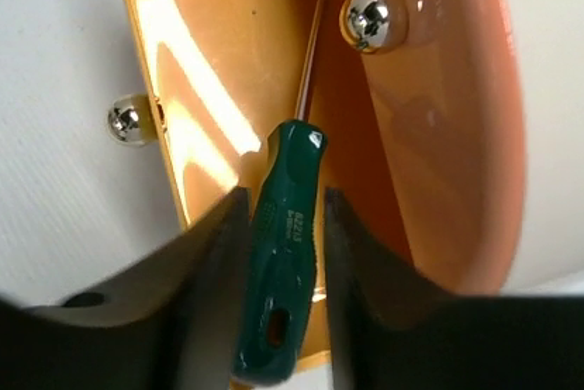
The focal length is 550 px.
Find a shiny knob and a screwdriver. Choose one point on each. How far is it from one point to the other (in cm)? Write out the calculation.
Shiny knob: at (375, 14), depth ≈ 17.7 cm
Screwdriver: at (282, 258), depth ≈ 17.8 cm
Gap in the image plane ≈ 8.4 cm
Depth gap = 17.8 - 17.7 = 0.1 cm
Straight-line distance = √(gap in the image plane² + depth gap²) = √(8.4² + 0.1²) = 8.4 cm
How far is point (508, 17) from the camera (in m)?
0.144
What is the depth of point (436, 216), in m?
0.192
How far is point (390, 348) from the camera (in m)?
0.047
